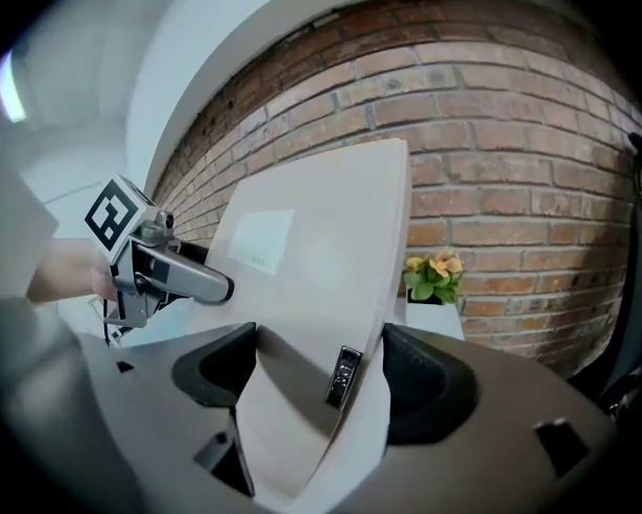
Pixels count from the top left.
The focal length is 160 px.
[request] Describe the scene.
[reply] A gripper with black fingertips is around a large, flat, pale object with a small metal fitting on its edge. On the left, a hand is near another metal device bearing a black-and-white square marker. A small potted plant sits behind, near a wall.
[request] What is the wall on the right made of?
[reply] The wall is made of reddish-brown bricks.
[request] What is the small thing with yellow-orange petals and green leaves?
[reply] A potted flower
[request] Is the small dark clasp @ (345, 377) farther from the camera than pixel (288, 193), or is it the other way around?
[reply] pixel (288, 193)
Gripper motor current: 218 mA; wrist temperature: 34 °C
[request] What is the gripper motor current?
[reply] 218 mA
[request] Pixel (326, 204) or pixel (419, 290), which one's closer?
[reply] pixel (326, 204)
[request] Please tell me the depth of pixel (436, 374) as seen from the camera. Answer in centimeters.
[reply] 4.0
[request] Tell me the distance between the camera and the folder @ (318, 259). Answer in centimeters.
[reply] 8.1
